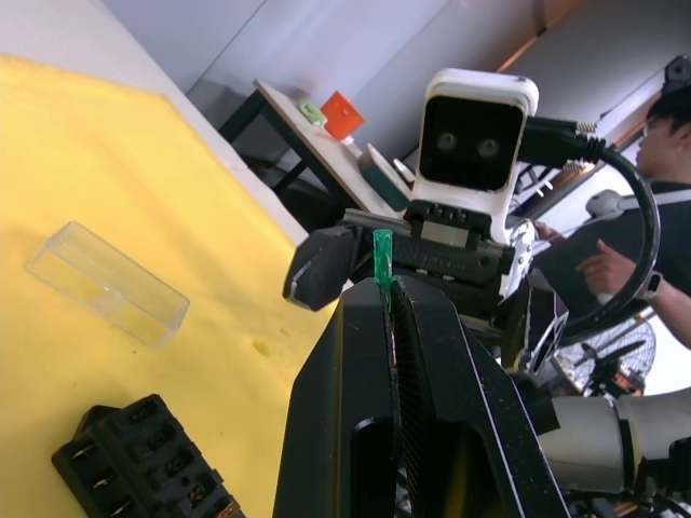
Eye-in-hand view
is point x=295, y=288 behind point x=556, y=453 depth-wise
No.
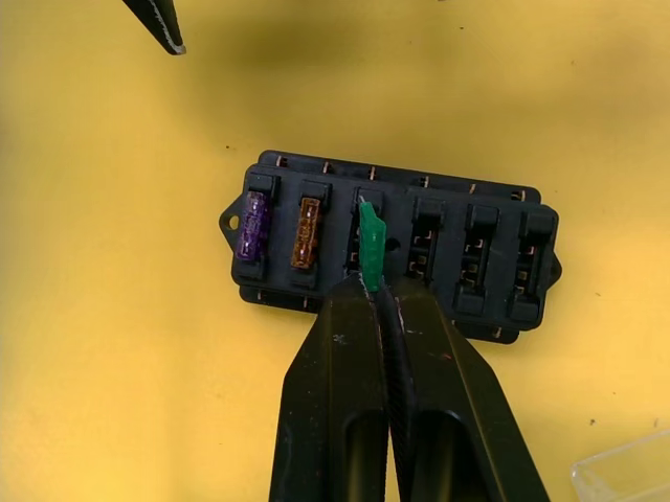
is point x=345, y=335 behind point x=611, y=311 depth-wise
No.
